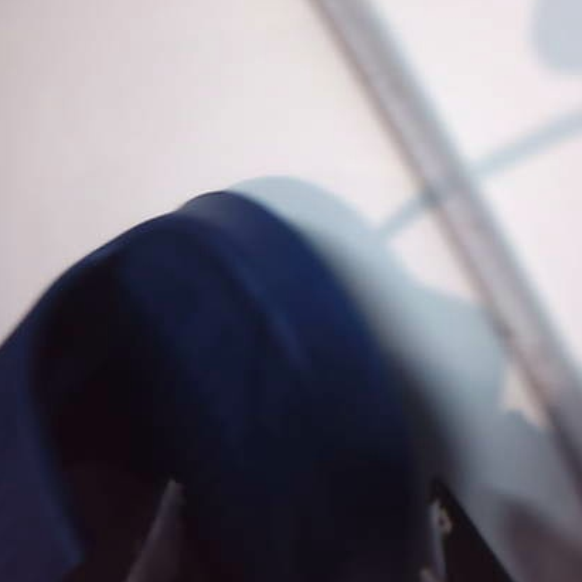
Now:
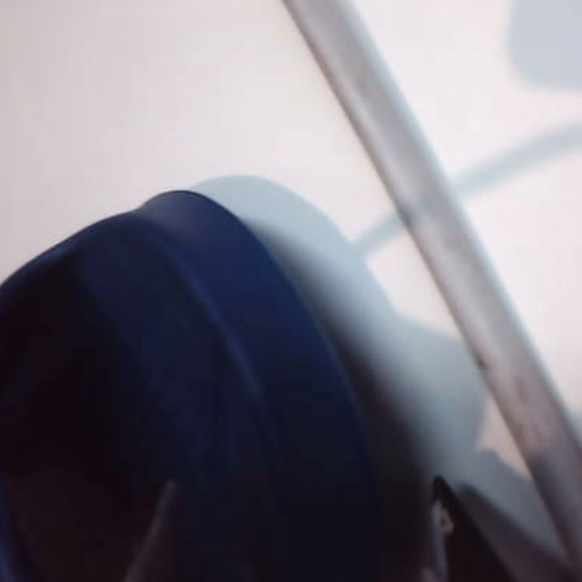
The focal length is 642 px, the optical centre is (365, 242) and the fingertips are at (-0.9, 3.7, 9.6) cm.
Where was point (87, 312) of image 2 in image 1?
[130, 308]
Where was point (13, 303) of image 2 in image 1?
[60, 303]
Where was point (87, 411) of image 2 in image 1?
[131, 402]
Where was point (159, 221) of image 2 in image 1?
[204, 220]
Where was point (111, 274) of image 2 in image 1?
[153, 271]
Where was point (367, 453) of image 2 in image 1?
[402, 424]
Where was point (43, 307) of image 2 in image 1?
[87, 306]
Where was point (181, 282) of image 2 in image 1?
[228, 272]
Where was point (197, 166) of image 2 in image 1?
[229, 170]
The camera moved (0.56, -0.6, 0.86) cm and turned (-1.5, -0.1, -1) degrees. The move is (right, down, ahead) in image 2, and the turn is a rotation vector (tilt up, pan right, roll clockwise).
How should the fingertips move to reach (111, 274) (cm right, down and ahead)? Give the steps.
Same point in image 1: (153, 271)
Lens distortion: small
Corrected for the turn = (153, 271) rotated by (1.5, 0.1, 1) degrees = (154, 250)
Parallax in x = 154 - 111 = 43 px
Pixels from centre = 154 - 365 = -211 px
Depth = (focal length * move right - pixels from centre * move ahead) / parallax = (642 * 0.56 - (-211) * 0.86) / 43 = (359.52 - (-181.46)) / 43 = 540.98 / 43 = 12.6 cm
Right of the camera = (x - centre x) * depth / focal length = (111 - 365) * 12.6 / 642 = -5.0 cm
Down from the camera = (y - centre y) * depth / focal length = (274 - 242) * 12.6 / 642 = 0.6 cm
From the fingertips = (right, down, depth) - fingertips = (-5.0, 0.6, 12.6) - (-0.9, 3.7, 9.6) = (-4.1, -3.1, 3.0) cm
Would closing now pinch that exact spot? no
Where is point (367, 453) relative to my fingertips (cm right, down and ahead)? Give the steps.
Same point in image 1: (402, 424)
Lens distortion: small
Corrected for the turn = (402, 424) rotated by (1.5, 0.1, 1) degrees = (400, 407)
Parallax in y = 407 - 453 = -46 px
Pixels from centre = 407 - 242 = 165 px
Depth = (focal length * move down - pixels from centre * move ahead) / parallax = (642 * (-0.6) - 165 * 0.86) / (-46) = (-385.2 - 141.9) / (-46) = -527.1 / (-46) = 11.5 cm
Right of the camera = (x - centre x) * depth / focal length = (367 - 365) * 11.5 / 642 = 0.0 cm
Down from the camera = (y - centre y) * depth / focal length = (453 - 242) * 11.5 / 642 = 3.8 cm
From the fingertips = (right, down, depth) - fingertips = (0.0, 3.8, 11.5) - (-0.9, 3.7, 9.6) = (0.9, 0.1, 1.9) cm
Would closing now pinch that exact spot? no
